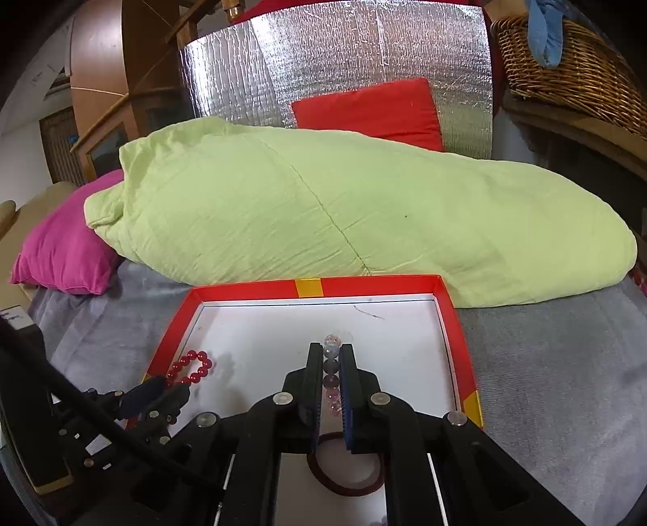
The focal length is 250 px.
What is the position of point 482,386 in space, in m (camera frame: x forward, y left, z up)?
(0.158, -0.124, -0.081)

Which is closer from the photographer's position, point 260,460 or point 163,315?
point 260,460

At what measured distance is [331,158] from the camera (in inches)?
8.26

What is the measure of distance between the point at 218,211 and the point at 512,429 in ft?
1.034

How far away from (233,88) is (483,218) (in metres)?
0.837

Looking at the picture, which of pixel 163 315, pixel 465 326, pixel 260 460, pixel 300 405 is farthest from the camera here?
pixel 163 315

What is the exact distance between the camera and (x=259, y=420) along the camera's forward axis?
6.4 cm

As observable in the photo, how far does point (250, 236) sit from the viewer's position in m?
0.222

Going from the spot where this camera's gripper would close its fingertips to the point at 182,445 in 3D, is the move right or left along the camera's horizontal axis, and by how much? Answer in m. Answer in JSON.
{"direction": "left", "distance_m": 0.042}

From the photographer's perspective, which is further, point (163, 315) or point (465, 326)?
point (163, 315)

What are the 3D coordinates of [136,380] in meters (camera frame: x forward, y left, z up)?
(0.204, 0.218, -0.109)

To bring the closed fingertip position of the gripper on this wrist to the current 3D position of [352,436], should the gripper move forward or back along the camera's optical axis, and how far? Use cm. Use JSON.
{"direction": "back", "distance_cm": 6.4}

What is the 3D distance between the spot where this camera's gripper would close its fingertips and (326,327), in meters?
0.093

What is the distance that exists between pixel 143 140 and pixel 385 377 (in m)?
0.474

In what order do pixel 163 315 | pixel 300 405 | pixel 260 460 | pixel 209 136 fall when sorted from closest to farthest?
pixel 260 460 → pixel 300 405 → pixel 163 315 → pixel 209 136

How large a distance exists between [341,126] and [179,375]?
687mm

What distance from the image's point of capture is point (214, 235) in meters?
0.226

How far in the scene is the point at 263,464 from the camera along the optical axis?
0.047 metres

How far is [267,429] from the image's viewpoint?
61mm

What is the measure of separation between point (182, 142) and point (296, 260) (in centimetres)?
29.4

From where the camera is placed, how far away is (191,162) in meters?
0.229

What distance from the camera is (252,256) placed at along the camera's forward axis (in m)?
0.232

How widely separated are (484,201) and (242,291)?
10.18 inches

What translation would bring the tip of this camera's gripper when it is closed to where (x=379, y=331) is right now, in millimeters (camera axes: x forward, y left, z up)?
(80, -43, -4)

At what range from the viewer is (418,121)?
1.756 ft

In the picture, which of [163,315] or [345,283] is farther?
[163,315]

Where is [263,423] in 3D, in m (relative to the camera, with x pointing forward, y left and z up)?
(0.063, 0.019, -0.040)
